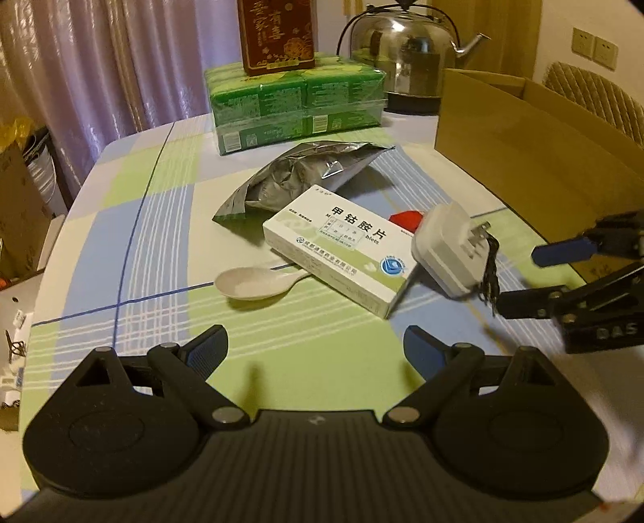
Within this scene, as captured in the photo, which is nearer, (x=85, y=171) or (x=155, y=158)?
(x=155, y=158)

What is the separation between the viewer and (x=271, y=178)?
26.6 cm

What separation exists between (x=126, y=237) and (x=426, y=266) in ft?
1.010

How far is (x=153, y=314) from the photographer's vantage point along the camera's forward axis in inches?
8.75

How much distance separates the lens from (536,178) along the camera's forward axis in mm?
257

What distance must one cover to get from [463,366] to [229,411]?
6.9 cm

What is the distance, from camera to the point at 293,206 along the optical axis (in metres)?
0.259

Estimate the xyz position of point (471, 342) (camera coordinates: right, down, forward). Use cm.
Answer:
(11.5, 6.4, 19.9)

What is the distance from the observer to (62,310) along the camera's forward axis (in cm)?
21.8

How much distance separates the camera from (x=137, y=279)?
248mm

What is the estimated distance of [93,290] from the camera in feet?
0.778

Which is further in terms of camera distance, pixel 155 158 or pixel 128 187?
pixel 155 158

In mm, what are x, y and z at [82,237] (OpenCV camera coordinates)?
(-295, -25, 291)

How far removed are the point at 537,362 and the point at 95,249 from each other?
38.5 centimetres

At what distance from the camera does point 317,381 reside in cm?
18.6

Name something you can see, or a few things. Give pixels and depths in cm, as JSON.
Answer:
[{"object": "dark red carton", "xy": [278, 36], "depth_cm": 35.1}, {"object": "medicine box", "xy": [342, 251], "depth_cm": 22.8}]

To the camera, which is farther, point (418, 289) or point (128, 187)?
point (128, 187)

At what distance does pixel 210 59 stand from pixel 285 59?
103.5cm
